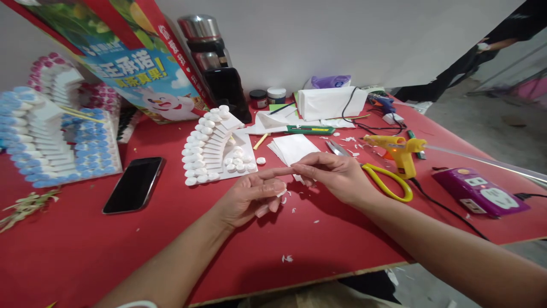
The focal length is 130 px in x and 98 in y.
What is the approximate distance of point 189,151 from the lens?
0.274 m

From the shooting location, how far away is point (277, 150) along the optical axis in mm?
316

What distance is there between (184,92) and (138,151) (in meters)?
0.229

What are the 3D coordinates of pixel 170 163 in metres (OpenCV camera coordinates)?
(-0.239, 0.029, 0.311)

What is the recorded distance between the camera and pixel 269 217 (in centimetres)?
23.0

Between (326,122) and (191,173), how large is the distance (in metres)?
0.380

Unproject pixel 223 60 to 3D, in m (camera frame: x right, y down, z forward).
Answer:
(-0.105, -0.268, 0.286)

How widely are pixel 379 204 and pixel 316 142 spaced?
8.41 inches

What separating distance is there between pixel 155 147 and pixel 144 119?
0.183m

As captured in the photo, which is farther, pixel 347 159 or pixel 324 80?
pixel 324 80

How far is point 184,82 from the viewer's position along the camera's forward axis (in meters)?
0.291

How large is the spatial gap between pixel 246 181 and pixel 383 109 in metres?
0.487

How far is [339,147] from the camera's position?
1.057 ft

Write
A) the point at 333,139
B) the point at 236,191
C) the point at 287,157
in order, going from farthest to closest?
the point at 333,139, the point at 287,157, the point at 236,191

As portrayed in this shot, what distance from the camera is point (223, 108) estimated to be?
28.3 cm

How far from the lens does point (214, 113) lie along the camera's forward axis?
0.282 m

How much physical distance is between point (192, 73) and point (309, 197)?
1.448 feet

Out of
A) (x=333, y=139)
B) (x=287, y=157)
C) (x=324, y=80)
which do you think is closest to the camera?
(x=287, y=157)

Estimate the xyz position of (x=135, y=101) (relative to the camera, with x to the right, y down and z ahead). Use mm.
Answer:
(-313, -161, 302)

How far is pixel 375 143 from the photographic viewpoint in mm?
284

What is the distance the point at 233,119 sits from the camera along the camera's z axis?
0.286 meters

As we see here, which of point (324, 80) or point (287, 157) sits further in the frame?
point (324, 80)
